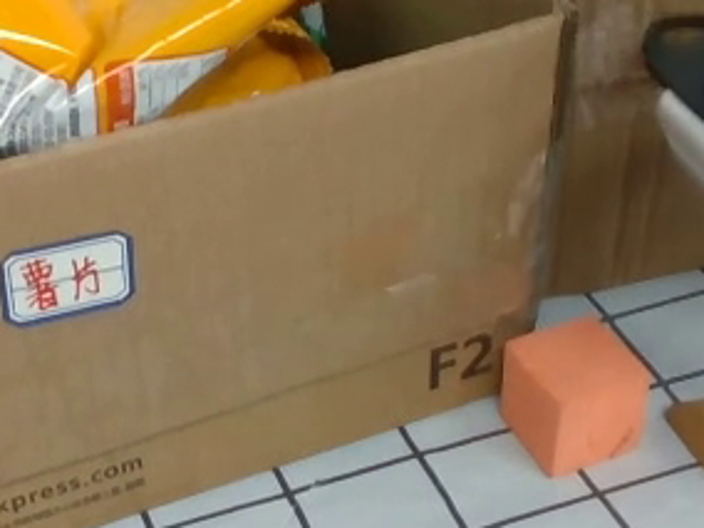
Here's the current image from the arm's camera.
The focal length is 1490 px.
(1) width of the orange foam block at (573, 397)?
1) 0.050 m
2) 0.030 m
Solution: 1
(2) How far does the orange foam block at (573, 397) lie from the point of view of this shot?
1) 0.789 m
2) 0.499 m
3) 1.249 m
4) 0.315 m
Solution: 2
